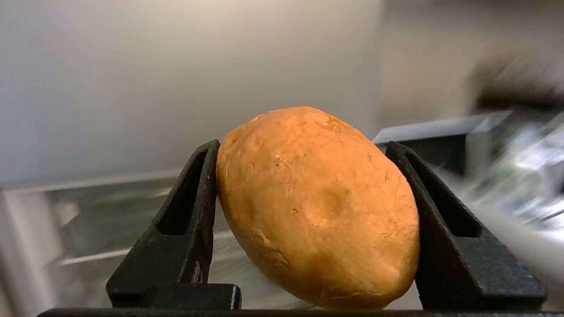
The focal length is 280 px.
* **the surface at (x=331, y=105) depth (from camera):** 18.8 inches.
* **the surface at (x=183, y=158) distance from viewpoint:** 16.4 inches.
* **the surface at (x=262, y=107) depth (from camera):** 17.3 inches.
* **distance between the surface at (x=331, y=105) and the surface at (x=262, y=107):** 4.7 inches.
